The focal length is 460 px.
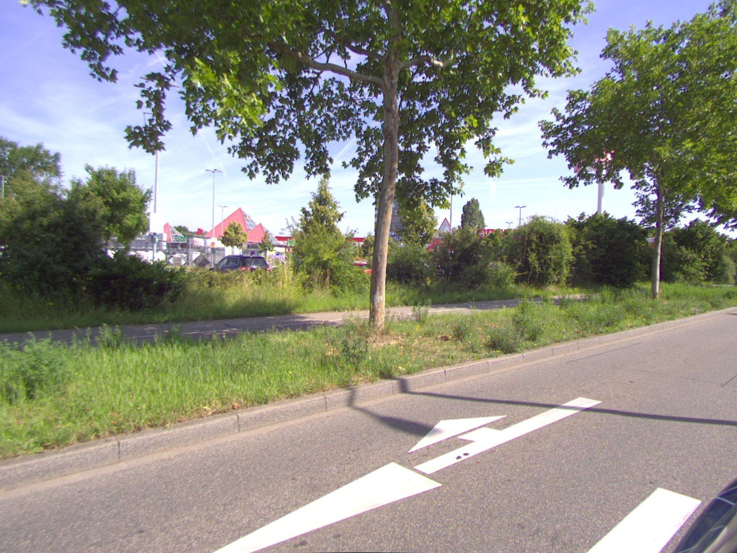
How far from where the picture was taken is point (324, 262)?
17.0 m

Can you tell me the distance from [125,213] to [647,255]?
39779mm

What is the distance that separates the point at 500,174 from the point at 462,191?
3.43 feet

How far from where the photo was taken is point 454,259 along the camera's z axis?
2166cm

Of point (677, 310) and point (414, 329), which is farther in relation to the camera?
point (677, 310)

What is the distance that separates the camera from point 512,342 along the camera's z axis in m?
7.56

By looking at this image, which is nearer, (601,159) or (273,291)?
(273,291)

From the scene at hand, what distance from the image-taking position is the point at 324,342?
7634 mm

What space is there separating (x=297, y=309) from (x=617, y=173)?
1545 cm

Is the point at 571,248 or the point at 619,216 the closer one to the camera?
the point at 571,248

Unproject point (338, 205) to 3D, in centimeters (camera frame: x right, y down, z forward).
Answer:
(-172, -393, 2635)

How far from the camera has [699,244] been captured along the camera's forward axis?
47599 millimetres

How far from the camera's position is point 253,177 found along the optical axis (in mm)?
9331

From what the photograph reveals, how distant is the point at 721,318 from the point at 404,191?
11.5m

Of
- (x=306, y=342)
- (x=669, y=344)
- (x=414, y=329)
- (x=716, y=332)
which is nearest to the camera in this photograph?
(x=306, y=342)

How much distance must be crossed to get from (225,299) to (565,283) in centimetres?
2111

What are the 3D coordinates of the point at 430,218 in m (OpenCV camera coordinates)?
(4.09, -3.64, 29.87)

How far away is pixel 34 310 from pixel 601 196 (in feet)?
271

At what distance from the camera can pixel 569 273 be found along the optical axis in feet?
89.9

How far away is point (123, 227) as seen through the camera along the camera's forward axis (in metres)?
31.1

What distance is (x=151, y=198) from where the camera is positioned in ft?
107

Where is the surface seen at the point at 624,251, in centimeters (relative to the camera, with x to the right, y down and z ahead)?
(1741, -163, 3129)

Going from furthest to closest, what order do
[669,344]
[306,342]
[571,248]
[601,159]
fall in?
[571,248], [601,159], [669,344], [306,342]
